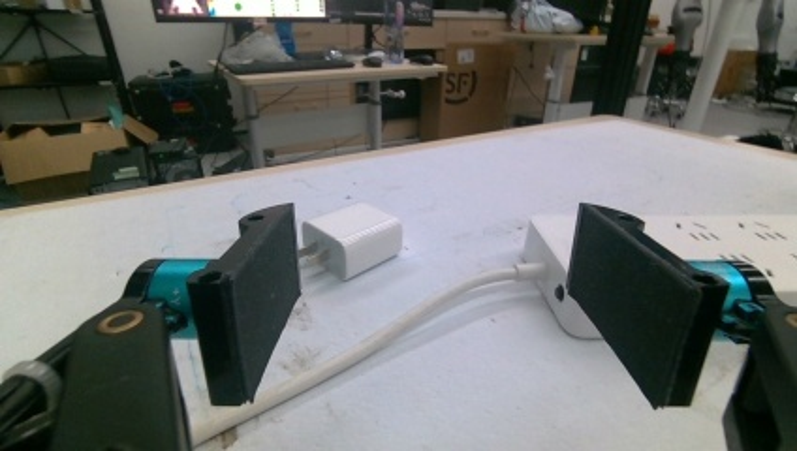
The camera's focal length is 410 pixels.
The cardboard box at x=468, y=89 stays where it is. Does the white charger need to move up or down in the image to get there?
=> up
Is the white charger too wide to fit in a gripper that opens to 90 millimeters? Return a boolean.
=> false
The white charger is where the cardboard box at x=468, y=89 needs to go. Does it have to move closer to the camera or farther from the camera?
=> closer
